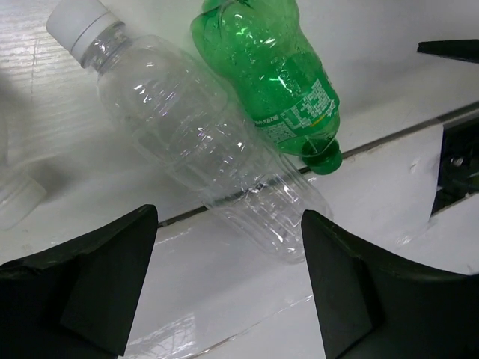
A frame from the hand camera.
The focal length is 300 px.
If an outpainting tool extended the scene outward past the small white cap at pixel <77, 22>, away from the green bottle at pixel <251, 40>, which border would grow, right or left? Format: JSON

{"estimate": "left"}

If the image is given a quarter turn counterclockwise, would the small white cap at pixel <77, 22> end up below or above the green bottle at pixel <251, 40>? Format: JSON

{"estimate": "below"}

